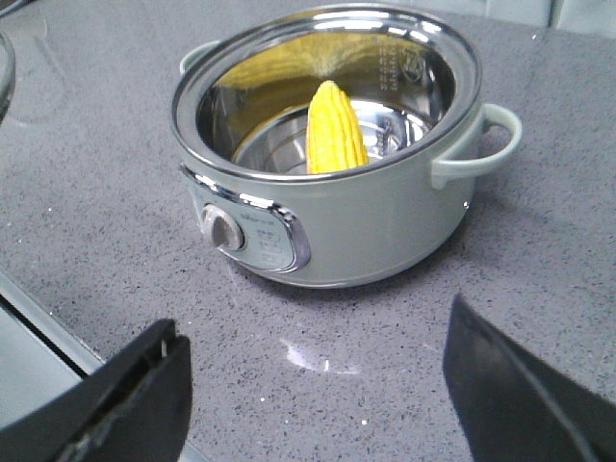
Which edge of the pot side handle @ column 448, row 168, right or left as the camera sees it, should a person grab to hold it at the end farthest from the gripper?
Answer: right
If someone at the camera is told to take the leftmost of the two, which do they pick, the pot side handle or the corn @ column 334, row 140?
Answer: the corn
